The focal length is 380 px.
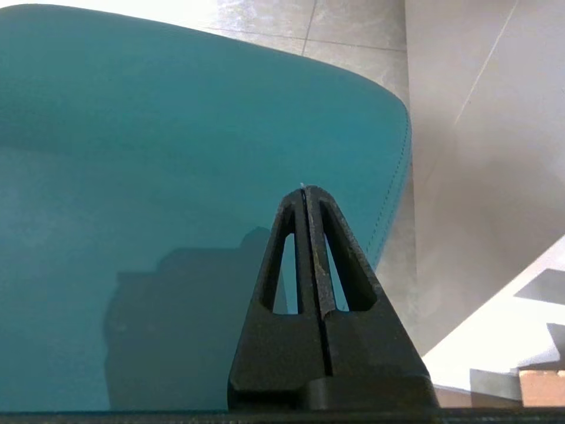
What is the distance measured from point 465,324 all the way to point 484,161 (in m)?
0.270

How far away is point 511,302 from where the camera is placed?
456mm

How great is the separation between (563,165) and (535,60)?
21.2 centimetres

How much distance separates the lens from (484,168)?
63.3cm

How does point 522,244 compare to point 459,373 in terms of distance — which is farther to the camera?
point 459,373

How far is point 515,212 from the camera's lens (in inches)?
19.35

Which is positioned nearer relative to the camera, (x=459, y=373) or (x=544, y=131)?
(x=544, y=131)

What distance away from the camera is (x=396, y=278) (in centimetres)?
87.1

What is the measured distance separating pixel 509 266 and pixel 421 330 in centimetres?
31.7

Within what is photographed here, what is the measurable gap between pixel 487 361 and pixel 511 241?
0.942ft

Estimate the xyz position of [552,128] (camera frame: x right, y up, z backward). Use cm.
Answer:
(31.8, 9.9, -45.2)

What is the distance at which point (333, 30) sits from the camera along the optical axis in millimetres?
1466

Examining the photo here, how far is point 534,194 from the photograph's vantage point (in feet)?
1.495

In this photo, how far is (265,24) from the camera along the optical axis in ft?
4.821

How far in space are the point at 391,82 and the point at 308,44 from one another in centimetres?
34.5

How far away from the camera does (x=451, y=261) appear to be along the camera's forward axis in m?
0.683

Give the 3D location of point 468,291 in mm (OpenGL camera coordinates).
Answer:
(284, -122, -585)

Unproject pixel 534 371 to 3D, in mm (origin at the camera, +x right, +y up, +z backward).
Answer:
(418, -265, -633)

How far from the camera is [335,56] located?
1370 mm

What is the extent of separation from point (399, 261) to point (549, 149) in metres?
0.490
